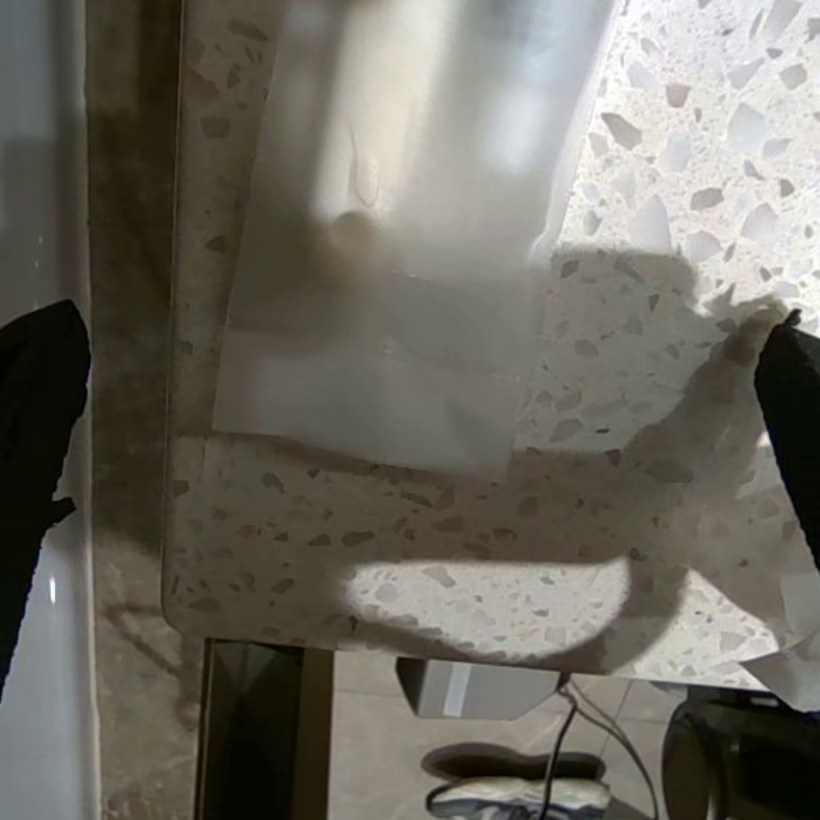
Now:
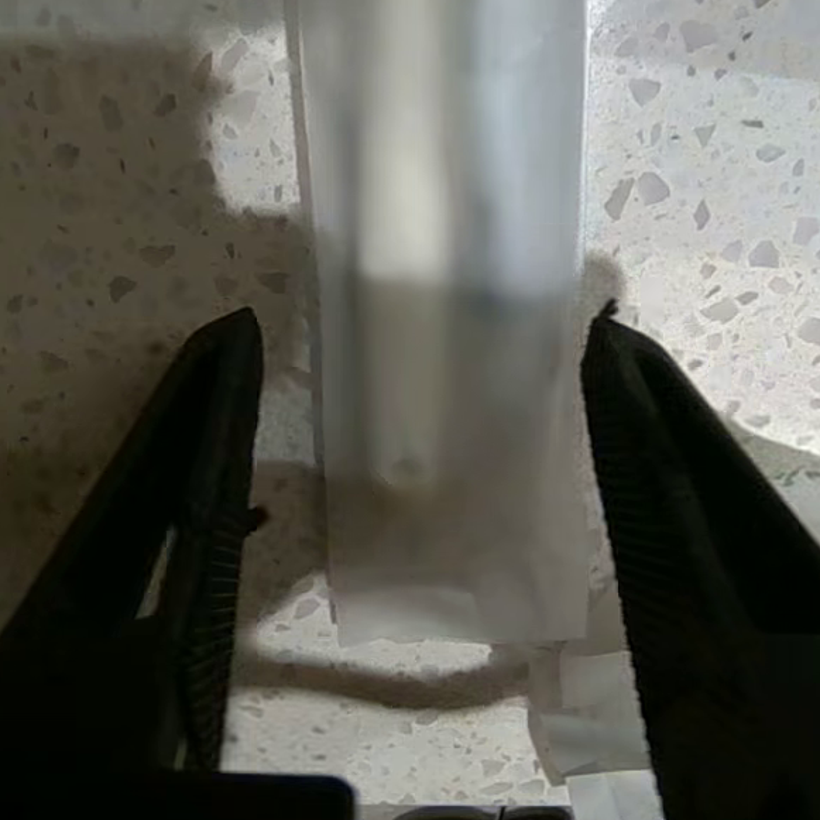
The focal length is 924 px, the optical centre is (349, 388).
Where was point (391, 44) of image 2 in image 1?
out of view
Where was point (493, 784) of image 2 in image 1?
[727, 660]
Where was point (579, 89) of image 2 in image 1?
out of view
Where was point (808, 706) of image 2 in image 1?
on the gripper
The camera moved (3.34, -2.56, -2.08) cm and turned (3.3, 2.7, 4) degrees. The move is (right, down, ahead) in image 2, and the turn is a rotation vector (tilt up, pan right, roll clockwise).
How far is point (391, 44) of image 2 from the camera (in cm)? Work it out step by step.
Match in image 1: out of view, so can't triangulate
Estimated depth ≈ 11.7 cm
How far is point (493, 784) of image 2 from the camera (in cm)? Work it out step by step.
Match in image 1: (727, 660)
Lens distortion: small
With the camera's turn undone = (727, 660) rotated by (-3.3, -2.7, -4) degrees = (703, 687)
Disparity in x = 703 - 493 = 210 px
Pixels from centre = 703 - 349 = 354 px
Depth = (focal length · move right - pixels from centre · move ahead) / disparity = (924 · 3.34 - 354 · (-2.08)) / 210 = (3086.16 - (-736.32)) / 210 = 3822.48 / 210 = 18.2 cm
